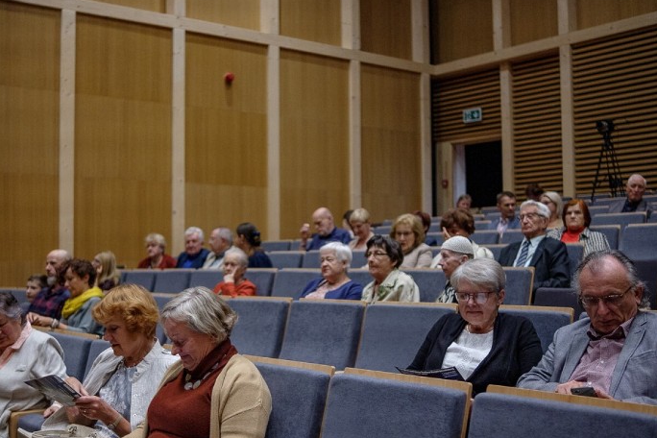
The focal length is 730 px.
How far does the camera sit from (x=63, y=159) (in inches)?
253

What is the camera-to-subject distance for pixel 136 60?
22.7ft

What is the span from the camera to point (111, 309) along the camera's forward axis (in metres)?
2.03

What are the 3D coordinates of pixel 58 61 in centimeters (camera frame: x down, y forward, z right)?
(-141, 649, -242)

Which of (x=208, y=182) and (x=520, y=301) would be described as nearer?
(x=520, y=301)

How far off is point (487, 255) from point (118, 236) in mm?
4381

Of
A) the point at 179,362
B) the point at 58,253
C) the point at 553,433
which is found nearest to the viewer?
the point at 553,433

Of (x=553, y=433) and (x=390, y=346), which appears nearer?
(x=553, y=433)

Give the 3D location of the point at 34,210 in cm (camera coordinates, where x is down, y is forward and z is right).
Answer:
(-7, 630, -258)

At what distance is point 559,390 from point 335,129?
677 cm

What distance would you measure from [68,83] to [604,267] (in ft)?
18.7

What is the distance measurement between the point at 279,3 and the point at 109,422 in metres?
6.62

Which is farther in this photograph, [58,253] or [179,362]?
[58,253]

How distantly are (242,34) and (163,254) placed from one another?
113 inches

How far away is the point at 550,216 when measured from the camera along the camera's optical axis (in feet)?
14.8

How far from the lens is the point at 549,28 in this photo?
328 inches

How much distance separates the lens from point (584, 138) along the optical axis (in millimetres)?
7979

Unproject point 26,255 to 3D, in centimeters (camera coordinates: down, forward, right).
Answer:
(32, 621, -261)

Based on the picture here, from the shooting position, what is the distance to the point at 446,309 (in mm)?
2469

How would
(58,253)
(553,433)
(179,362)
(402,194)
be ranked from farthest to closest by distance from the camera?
(402,194) → (58,253) → (179,362) → (553,433)

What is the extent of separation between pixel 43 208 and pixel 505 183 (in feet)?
16.6

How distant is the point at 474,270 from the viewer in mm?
2153

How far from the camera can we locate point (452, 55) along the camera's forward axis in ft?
30.2
